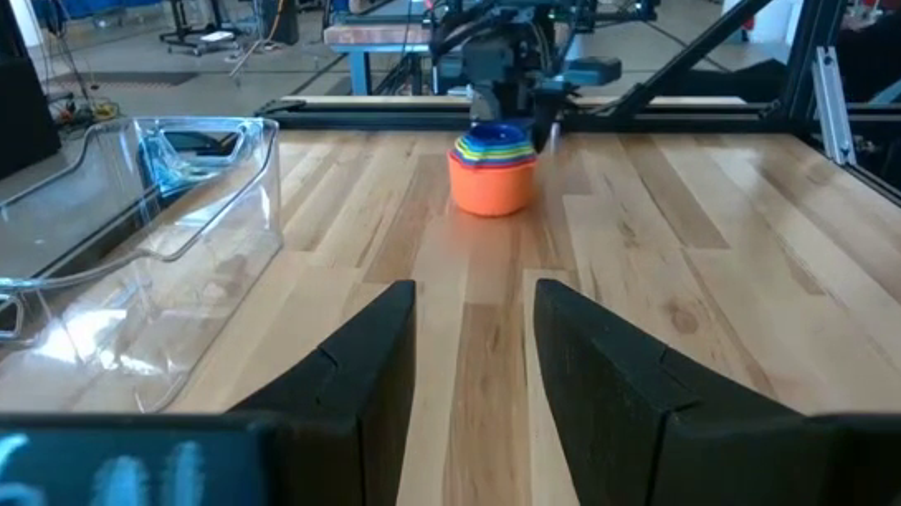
the measuring cups at pixel (491,172) distance from fingertips (mm) = 398
